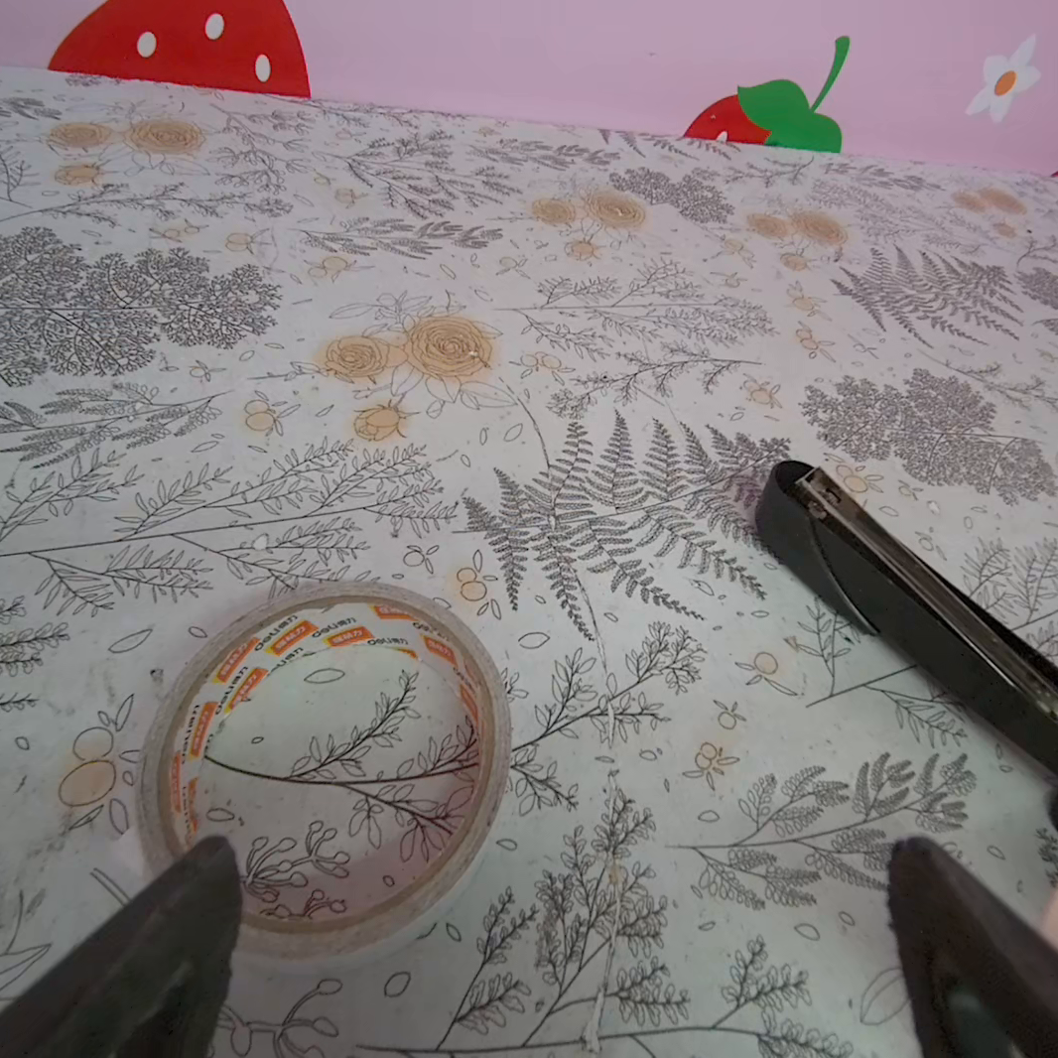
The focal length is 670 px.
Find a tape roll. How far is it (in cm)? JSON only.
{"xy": [330, 741], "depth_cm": 19.5}
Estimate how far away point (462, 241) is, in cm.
36.7
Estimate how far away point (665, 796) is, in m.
0.20
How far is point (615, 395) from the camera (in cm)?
31.3
